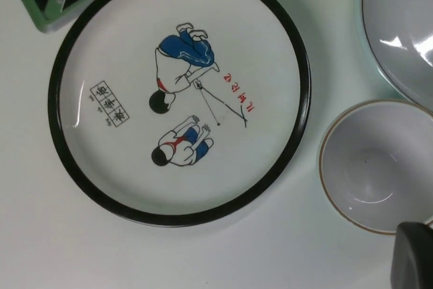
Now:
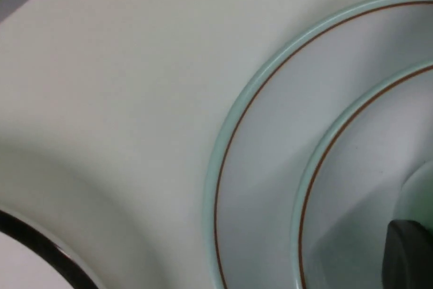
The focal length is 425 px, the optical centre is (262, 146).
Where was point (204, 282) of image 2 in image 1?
[342, 43]
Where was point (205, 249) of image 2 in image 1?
[346, 23]
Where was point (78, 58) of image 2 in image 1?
out of view
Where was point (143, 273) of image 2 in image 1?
[308, 35]
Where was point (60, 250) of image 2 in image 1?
out of view
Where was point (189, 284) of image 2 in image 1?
[334, 44]
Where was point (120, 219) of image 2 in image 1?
[299, 4]
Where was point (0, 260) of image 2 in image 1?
[237, 10]
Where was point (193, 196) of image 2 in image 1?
out of view
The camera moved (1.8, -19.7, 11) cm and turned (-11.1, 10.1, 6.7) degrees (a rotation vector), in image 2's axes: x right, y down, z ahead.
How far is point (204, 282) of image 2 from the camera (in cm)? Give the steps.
Match in image 1: (342, 43)
Lens distortion: small
With the camera's turn undone = (342, 43) rotated by (11.1, -10.1, -6.7) degrees = (251, -52)
Disparity in y = -52 - 282 = -334 px
Pixels from centre = -52 - 146 = -198 px
Depth = (focal length * move down - pixels from centre * move ahead) / disparity = (425 * (-19.7) - (-198) * 11) / (-334) = (-8372.5 - (-2178)) / (-334) = -6194.5 / (-334) = 18.5 cm
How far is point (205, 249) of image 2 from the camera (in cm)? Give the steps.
Match in image 1: (346, 23)
Lens distortion: small
With the camera's turn undone = (346, 23) rotated by (11.1, -10.1, -6.7) degrees = (253, -75)
Disparity in y = -75 - 249 = -324 px
Pixels from centre = -75 - 146 = -221 px
Depth = (focal length * move down - pixels from centre * move ahead) / disparity = (425 * (-19.7) - (-221) * 11) / (-324) = (-8372.5 - (-2431)) / (-324) = -5941.5 / (-324) = 18.3 cm
